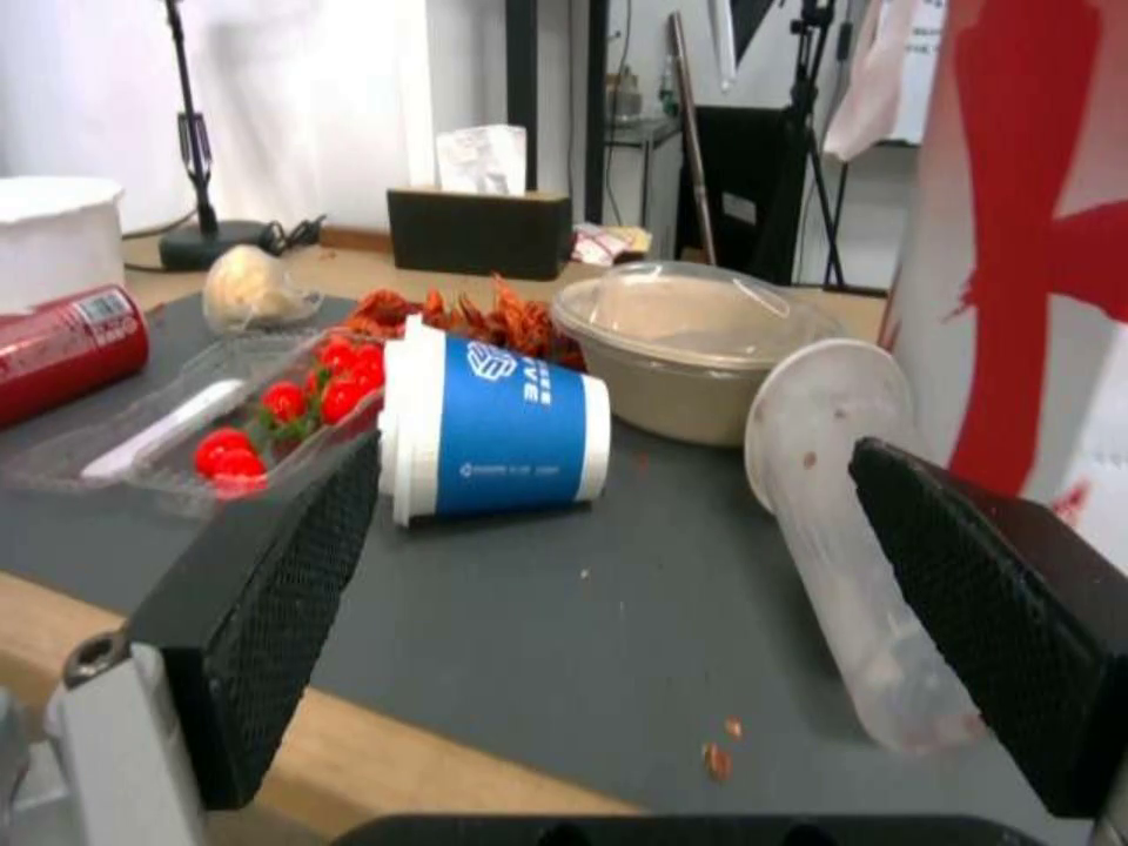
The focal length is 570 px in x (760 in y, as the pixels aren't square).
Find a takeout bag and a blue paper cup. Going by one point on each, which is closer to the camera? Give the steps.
Takeout bag: at (1005, 333), depth ~ 23.2 cm
Blue paper cup: at (491, 430), depth ~ 30.6 cm
Comparison: 23.2 < 30.6
Closer to the camera: takeout bag
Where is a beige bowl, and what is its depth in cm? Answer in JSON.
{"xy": [687, 371], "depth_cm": 35.6}
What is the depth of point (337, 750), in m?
0.230
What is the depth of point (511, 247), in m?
0.723
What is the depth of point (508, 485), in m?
0.317
